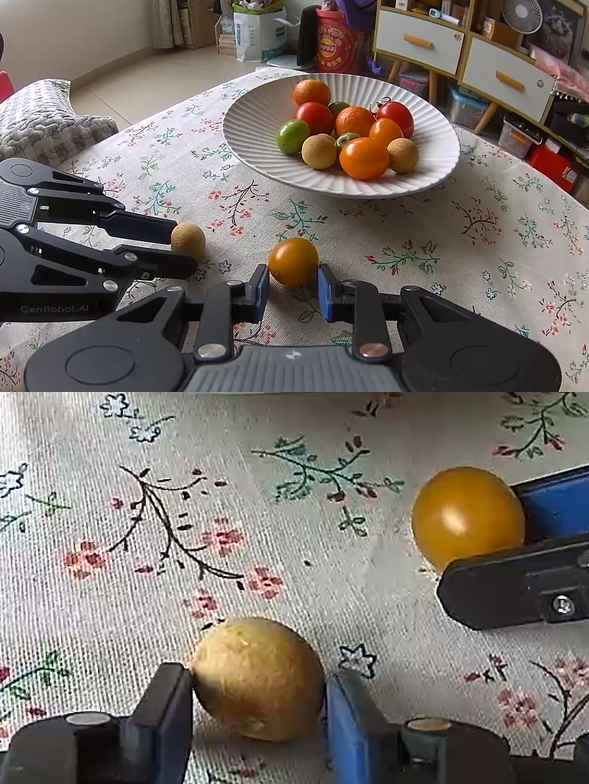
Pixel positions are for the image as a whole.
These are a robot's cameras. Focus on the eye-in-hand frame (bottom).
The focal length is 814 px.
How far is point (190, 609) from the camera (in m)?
0.189
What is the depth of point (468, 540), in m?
0.190
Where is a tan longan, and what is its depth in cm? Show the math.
Position in the image: (259, 676)
Opposite edges: (256, 618), (256, 742)
Size in pixels = 742 - 618 = 124 px
Real size ≈ 2.4 cm
Depth = focal length · real size / size in pixels = 814 · 2.4 / 124 = 15.8 cm
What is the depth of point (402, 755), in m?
0.106
